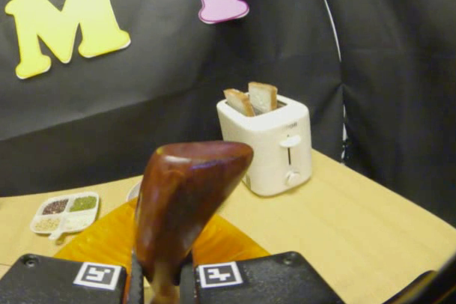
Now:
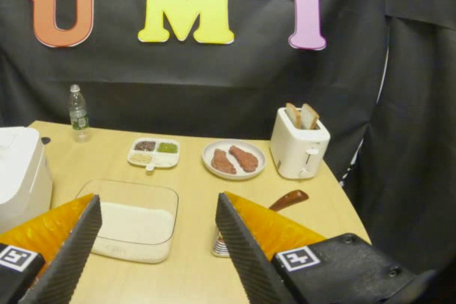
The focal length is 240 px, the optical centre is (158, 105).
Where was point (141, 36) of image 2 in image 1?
[20, 72]
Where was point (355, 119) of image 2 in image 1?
[324, 85]
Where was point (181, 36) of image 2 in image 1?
[65, 57]
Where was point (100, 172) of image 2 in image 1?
[3, 250]
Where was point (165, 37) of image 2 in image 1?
[47, 65]
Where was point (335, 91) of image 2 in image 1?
[286, 62]
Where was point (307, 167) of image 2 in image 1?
[293, 168]
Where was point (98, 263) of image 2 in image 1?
out of view
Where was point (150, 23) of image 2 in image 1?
[26, 53]
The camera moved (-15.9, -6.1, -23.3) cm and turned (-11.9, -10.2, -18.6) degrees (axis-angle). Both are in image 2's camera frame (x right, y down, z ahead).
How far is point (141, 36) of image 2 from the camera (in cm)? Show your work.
Match in image 1: (20, 72)
Lens distortion: too large to triangulate
Estimated depth ≈ 88.0 cm
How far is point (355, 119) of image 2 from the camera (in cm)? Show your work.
Match in image 1: (324, 85)
Lens distortion: too large to triangulate
Estimated depth ≈ 82.0 cm
